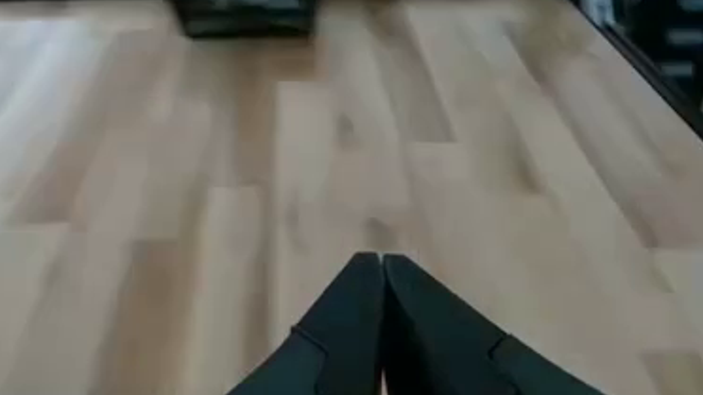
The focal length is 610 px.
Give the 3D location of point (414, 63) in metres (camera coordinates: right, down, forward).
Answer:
(0.057, -0.122, 0.557)

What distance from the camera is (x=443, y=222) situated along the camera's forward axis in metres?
0.390

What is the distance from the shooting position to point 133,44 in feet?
1.924

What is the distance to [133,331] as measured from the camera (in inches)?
12.62

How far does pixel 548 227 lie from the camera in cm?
38.6

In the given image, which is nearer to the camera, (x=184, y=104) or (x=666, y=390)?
(x=666, y=390)

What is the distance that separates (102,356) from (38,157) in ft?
0.655

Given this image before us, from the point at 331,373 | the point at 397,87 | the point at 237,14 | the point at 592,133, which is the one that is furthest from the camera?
the point at 237,14

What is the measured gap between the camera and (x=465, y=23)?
0.625 meters

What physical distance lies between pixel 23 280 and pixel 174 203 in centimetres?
10.1

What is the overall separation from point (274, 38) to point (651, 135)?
0.345 m

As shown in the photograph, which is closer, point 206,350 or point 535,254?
point 206,350

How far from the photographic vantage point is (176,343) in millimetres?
314

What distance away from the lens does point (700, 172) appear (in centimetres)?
43.1

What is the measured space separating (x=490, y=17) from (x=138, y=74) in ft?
1.175

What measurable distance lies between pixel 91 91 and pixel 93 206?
0.160m

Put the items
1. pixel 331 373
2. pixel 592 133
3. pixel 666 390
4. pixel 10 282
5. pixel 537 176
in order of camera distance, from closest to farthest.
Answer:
pixel 331 373, pixel 666 390, pixel 10 282, pixel 537 176, pixel 592 133

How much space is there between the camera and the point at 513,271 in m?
0.357

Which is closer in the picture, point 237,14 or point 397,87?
point 397,87

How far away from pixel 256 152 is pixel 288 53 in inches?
6.31

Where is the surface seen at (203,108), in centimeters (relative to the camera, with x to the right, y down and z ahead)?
(-12.1, -7.2, 49.3)

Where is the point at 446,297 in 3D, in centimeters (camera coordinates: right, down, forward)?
(1.3, 1.4, 8.7)

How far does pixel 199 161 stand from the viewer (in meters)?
0.437
